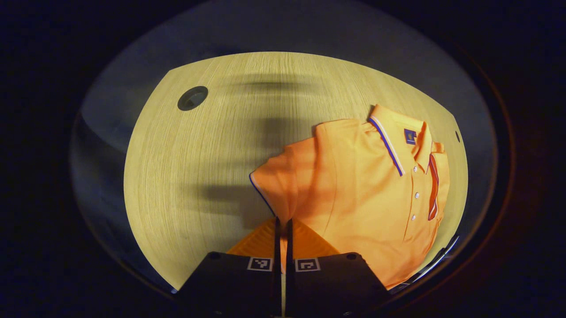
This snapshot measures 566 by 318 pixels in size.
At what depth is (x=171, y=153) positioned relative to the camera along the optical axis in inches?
5.89

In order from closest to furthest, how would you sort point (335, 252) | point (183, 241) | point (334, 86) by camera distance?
point (335, 252) → point (183, 241) → point (334, 86)

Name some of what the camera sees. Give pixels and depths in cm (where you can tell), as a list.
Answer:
- table [199, 176]: 14.6 cm
- button placket [416, 194]

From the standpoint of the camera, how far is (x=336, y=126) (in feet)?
0.550

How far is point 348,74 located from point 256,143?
0.234 metres

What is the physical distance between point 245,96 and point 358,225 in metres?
0.242

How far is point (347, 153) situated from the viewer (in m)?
0.155

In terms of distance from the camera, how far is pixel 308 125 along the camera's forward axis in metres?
0.170

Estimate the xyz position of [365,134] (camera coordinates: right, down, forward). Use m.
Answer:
(0.110, -0.043, 0.164)

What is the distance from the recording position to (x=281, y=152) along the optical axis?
162 millimetres

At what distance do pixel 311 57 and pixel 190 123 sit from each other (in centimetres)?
26.2

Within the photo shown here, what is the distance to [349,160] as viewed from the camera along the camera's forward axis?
15.2 centimetres

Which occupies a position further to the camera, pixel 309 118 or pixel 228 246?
pixel 309 118

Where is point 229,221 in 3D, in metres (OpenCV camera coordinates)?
(-0.060, 0.076, 0.139)

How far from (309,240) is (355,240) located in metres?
0.090

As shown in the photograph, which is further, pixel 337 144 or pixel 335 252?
pixel 337 144

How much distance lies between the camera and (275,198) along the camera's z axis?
0.140 metres

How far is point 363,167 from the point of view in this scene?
151mm
